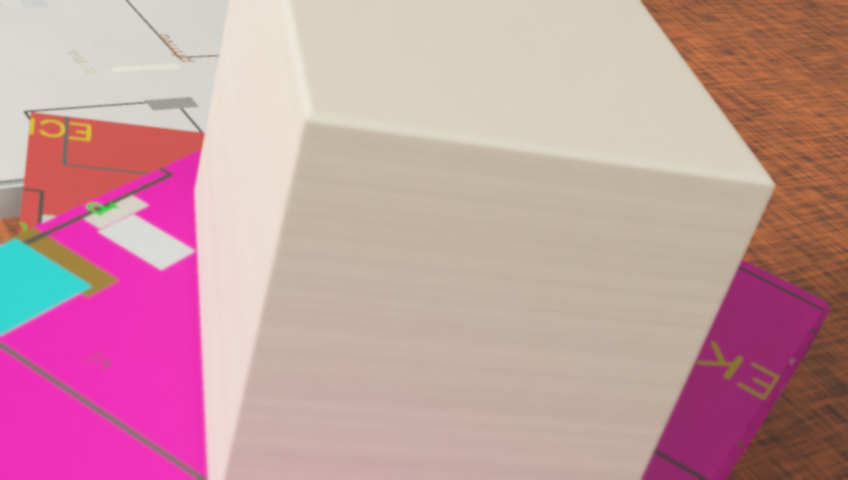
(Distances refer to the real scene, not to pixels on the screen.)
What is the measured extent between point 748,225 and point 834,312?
21.6 cm

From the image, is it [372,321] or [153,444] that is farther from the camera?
[153,444]

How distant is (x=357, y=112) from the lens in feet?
0.483

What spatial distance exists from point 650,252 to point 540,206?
0.056ft

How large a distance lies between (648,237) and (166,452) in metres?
0.079

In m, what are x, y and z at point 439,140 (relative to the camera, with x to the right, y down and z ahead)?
(0.002, -0.011, 0.149)

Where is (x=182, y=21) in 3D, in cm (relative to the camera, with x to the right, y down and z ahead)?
(-7.4, -6.7, 39.5)

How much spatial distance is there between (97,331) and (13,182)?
0.105 m

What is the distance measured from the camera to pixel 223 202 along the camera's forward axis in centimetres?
20.6

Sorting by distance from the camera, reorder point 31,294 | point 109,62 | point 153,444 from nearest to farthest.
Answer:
1. point 153,444
2. point 31,294
3. point 109,62

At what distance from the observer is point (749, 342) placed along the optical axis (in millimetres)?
257

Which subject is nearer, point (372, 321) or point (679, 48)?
point (372, 321)

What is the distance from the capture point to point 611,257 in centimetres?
16.3

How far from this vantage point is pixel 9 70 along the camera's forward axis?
13.52 inches

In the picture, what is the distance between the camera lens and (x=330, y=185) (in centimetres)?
15.0

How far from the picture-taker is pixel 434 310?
0.534 feet

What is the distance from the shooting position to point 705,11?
1.822ft

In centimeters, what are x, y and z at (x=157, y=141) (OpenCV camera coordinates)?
(-6.0, -2.2, 28.9)

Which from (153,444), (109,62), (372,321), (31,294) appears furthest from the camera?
(109,62)

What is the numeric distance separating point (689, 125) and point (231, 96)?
0.261ft

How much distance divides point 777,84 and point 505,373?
36.5 centimetres

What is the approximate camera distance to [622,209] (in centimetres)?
15.9
